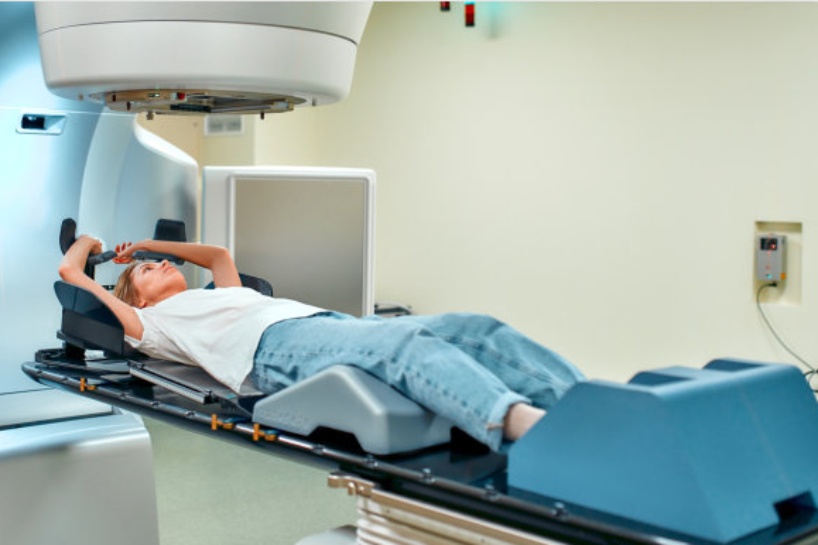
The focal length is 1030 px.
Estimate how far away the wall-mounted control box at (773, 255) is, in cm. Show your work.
Opposite edges: (771, 233), (770, 284)
True size ≈ 16.1 cm
Size in pixels = √((771 - 770)² + (284 - 233)²) = 51 px
Depth = focal length × true size / size in pixels = 1030 × 16.1 / 51 = 325.2 cm
